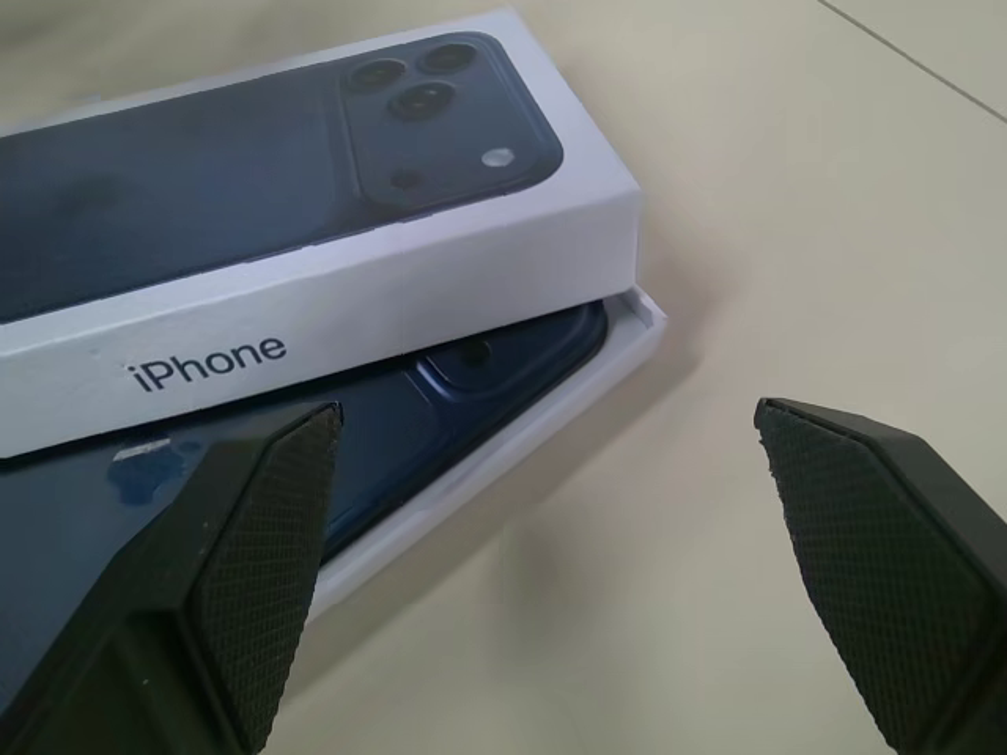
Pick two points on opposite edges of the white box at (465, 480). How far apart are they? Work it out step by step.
Real span ~ 10.1 cm
Endpoints: (330, 608), (655, 303)
Apparent span = sqrt((655 - 330)**2 + (608 - 303)**2) = 446 px
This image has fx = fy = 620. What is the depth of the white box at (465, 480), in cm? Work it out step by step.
Distance = focal length * real span / apparent span = 620 * 10.1 / 446 = 14.0 cm
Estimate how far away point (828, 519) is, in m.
0.081
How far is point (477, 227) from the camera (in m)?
0.125
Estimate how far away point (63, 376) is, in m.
0.123
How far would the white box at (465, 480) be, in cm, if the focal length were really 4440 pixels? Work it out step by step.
Distance = focal length * real span / apparent span = 4440 * 10.1 / 446 = 100.5 cm
